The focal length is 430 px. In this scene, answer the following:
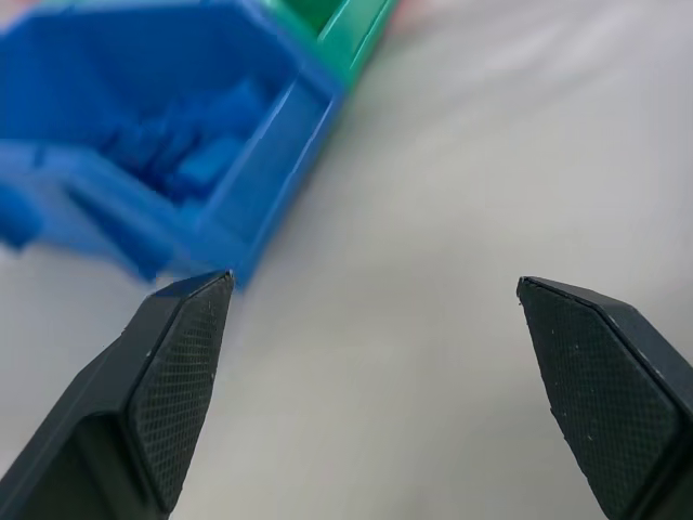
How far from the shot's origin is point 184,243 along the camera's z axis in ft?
0.538

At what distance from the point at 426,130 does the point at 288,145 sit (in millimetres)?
78

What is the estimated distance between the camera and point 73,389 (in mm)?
59

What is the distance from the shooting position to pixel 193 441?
75 millimetres

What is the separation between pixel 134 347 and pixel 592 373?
0.246ft

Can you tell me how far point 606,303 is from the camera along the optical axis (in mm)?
74

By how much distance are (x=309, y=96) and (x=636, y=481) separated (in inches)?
7.66

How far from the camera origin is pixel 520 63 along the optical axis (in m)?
0.251

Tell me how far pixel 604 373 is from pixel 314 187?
0.559ft

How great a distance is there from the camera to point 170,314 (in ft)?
0.232

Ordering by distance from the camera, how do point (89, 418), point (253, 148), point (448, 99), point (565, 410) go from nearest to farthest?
point (89, 418) < point (565, 410) < point (253, 148) < point (448, 99)

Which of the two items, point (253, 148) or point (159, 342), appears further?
point (253, 148)

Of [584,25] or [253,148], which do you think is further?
[584,25]

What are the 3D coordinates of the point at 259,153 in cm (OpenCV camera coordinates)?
(-3.7, -4.7, 18.5)

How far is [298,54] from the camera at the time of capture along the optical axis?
0.206 metres

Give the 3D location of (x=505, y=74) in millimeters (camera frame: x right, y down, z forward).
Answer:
(93, -110, 247)

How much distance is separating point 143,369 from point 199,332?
18 millimetres

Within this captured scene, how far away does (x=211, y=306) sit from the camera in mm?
87

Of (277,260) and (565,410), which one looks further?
(277,260)

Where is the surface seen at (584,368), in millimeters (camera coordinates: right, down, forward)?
(42, 19, 75)

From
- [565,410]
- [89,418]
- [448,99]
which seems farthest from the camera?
[448,99]

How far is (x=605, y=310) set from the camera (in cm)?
7.2

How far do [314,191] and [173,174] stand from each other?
8.0 centimetres
